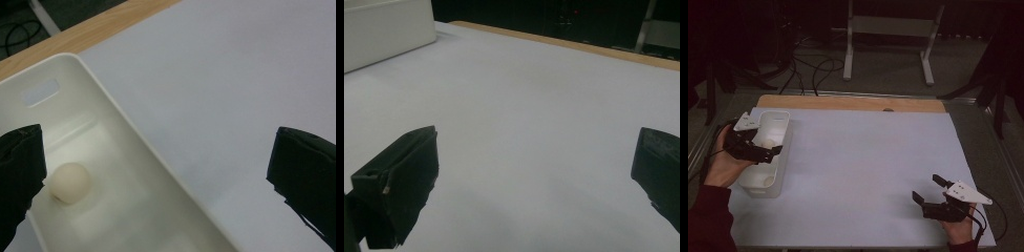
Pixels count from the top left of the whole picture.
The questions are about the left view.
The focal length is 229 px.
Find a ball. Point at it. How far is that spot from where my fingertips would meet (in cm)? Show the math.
Where the fingertips would meet: at (154, 141), depth ≈ 11.4 cm
Ball: at (69, 182), depth ≈ 24.5 cm
Ahead = object depth - fingertip depth = 24.5 - 11.4 = 13.1 cm
Right of the fingertips ≈ -8.0 cm
Down from the fingertips ≈ 5.4 cm
Straight-line distance = √(ahead² + right² + down²) = √(13.1² + (-8.0)² + 5.4²) = 16.3 cm
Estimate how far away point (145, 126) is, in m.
0.283
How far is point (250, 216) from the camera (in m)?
0.222
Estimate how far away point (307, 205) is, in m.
0.070
